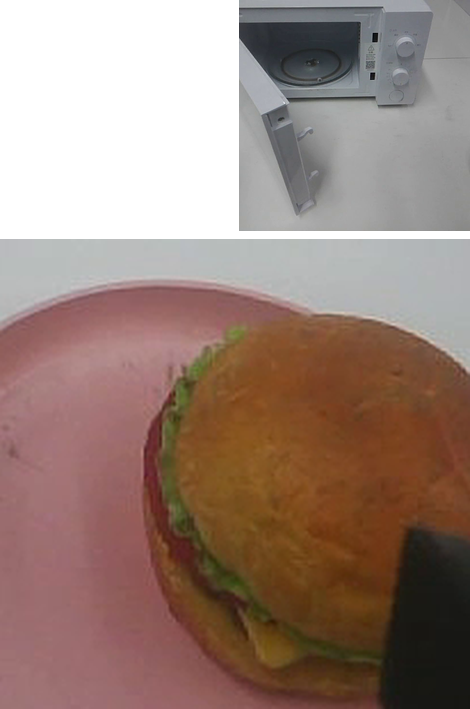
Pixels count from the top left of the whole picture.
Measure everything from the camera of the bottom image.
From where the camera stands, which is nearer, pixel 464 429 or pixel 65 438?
pixel 464 429

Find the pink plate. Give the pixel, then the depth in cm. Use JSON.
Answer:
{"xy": [5, 575], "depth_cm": 36.9}

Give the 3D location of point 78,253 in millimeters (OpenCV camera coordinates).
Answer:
(-53, -75, 464)

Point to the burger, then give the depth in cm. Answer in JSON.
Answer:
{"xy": [345, 491], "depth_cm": 27.7}

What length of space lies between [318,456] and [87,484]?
126 millimetres

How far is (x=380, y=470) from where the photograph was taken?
279 mm

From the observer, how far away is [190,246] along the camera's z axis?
474mm

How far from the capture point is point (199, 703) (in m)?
0.357

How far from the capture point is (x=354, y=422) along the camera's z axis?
0.927 feet

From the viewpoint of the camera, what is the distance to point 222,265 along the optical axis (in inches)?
18.52

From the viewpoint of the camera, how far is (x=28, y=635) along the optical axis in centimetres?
36.0

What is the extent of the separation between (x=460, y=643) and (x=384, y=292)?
37.4cm

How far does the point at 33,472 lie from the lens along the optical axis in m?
0.391

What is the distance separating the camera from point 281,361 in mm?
296

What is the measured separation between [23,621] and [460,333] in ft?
0.611

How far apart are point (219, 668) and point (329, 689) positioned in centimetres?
3.5

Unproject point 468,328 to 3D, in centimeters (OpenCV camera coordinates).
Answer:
(7.7, -4.8, 46.7)
